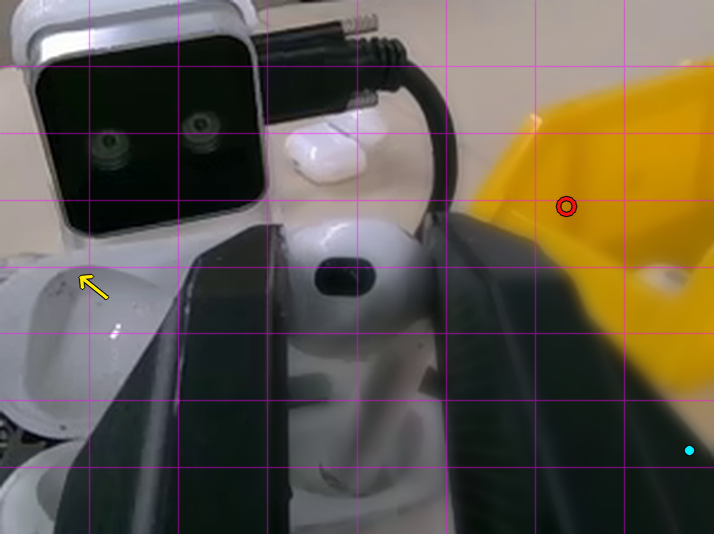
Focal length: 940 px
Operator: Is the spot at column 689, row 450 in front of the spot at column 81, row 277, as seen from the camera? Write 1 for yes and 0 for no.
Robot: 1
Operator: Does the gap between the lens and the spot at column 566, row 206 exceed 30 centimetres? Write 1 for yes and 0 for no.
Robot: 1
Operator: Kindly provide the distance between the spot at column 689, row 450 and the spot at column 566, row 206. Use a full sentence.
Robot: The actual distance between the spot at column 689, row 450 and the spot at column 566, row 206 is close to 38.1 centimetres.
